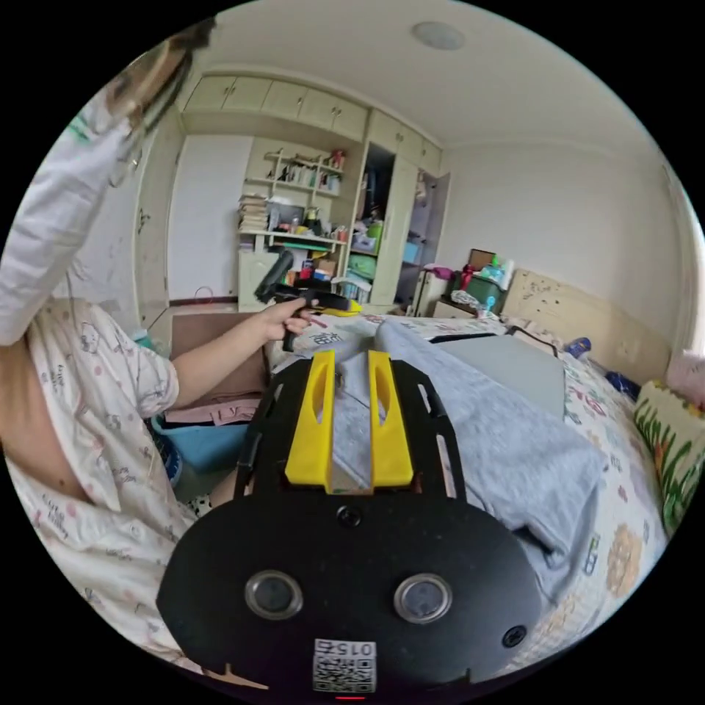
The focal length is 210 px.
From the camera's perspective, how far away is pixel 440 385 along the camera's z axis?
0.41 m

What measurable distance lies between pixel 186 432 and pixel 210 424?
86 millimetres

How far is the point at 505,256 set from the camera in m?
2.15

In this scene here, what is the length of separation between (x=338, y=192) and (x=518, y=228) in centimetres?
265.2

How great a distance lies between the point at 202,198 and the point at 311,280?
2.08 metres

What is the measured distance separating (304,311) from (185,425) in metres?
0.51

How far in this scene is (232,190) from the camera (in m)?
2.08

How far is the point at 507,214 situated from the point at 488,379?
3.14 metres

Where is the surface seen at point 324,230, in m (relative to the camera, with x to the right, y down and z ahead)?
(-0.369, -1.839, 2.665)

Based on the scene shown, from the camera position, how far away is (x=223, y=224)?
2.28 meters

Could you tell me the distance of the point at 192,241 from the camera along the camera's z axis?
7.156ft

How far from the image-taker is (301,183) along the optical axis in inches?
91.75

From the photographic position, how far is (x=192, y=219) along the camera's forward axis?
2021 mm

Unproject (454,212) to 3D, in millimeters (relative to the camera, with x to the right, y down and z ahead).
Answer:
(1698, -2375, 2650)

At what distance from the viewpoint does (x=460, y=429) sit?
30.8 centimetres

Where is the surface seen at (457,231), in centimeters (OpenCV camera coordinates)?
(171.5, -201.5, 269.0)

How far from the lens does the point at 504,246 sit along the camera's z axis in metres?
2.14
